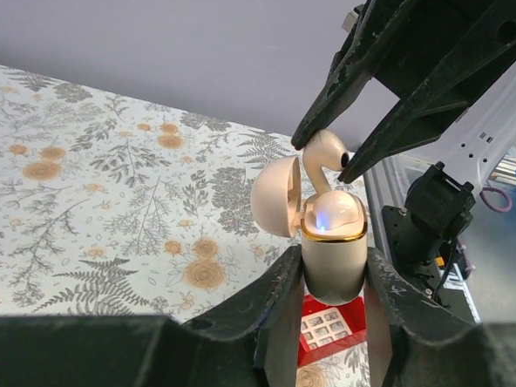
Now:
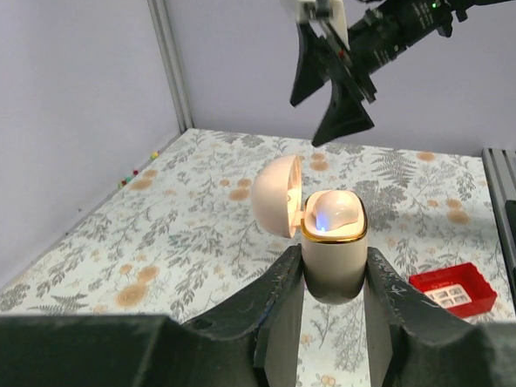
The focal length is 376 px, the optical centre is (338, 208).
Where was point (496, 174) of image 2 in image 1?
[373, 176]
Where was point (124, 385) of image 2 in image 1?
on the gripper
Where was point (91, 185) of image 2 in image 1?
out of view
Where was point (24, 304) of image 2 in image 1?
out of view
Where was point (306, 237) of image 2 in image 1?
moved
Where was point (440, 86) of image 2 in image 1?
[325, 68]
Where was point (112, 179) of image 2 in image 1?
out of view
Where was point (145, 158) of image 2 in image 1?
out of view
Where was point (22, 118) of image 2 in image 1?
out of view
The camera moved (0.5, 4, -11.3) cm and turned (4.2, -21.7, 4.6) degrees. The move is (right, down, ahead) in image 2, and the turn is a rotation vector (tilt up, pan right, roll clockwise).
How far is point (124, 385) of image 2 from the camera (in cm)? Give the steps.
Same point in image 1: it moves with the camera, so can't triangulate
Depth by eye ~ 3.2 cm
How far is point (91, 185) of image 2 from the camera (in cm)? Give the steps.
Same point in image 1: out of view, so can't triangulate
Depth by eye ~ 68.1 cm
